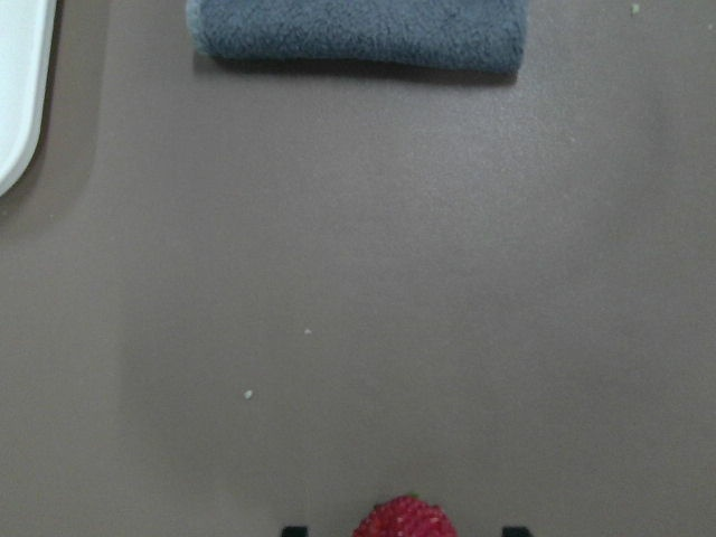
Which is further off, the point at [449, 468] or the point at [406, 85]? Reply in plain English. The point at [406, 85], I'd say.
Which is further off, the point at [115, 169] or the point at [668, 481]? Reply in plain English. The point at [115, 169], I'd say.
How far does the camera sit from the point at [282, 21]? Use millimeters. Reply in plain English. Approximately 185 millimeters.
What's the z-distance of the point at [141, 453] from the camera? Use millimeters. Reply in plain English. Roughly 176 millimeters from the viewpoint.
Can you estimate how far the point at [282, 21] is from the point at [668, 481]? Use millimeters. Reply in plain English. The distance is about 199 millimeters.
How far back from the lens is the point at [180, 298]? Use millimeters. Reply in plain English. I'd say 185 millimeters.
